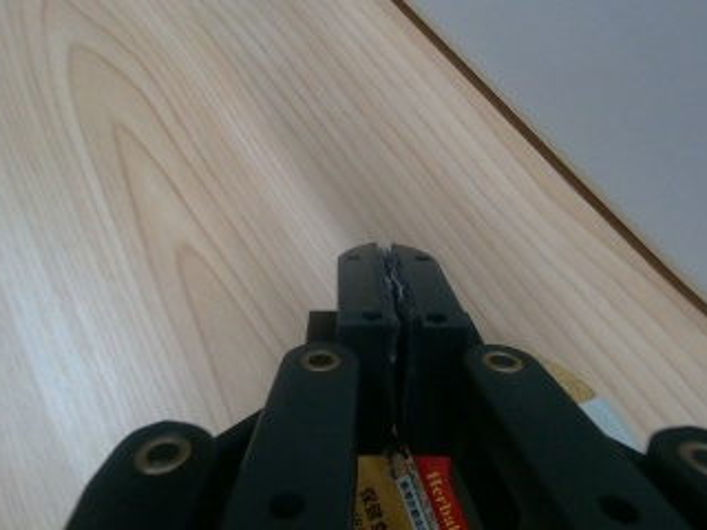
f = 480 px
camera depth of the spot at (x=420, y=458) (millimetres)	84
depth reading for the spot at (x=513, y=168) (millimetres)	160
depth at the spot at (x=71, y=411) (millimetres)	114
the spot at (x=688, y=104) depth from viewpoint (millimetres)	119
